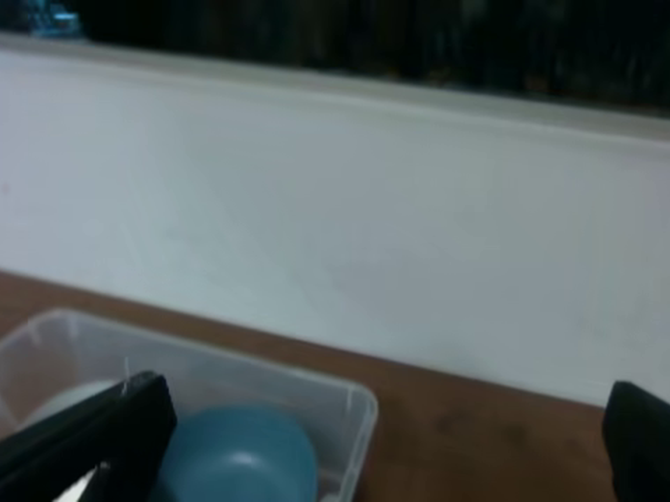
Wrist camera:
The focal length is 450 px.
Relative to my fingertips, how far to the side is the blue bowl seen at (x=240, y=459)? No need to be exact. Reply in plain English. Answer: 15 cm to the left to line up with the blue bowl seen at (x=240, y=459).
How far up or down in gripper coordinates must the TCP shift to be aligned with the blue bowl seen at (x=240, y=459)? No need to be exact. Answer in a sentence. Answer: The up/down move of the end effector in its own frame that lines it up with the blue bowl seen at (x=240, y=459) is 32 cm down.
